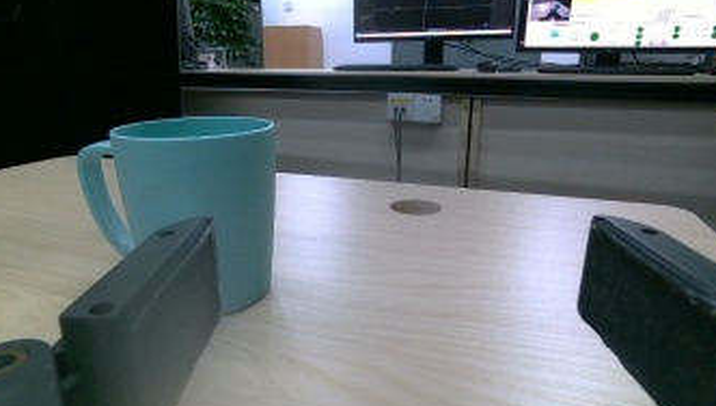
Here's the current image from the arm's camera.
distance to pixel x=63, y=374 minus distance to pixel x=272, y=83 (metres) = -1.28
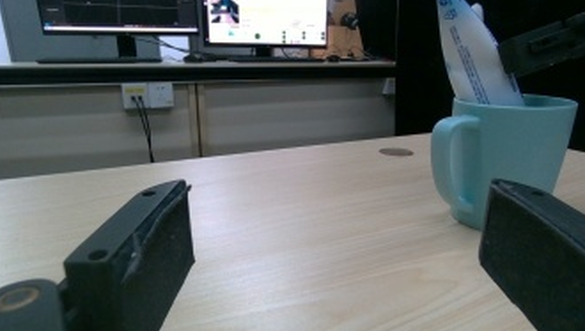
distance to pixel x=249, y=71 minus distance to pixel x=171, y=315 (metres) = 0.93
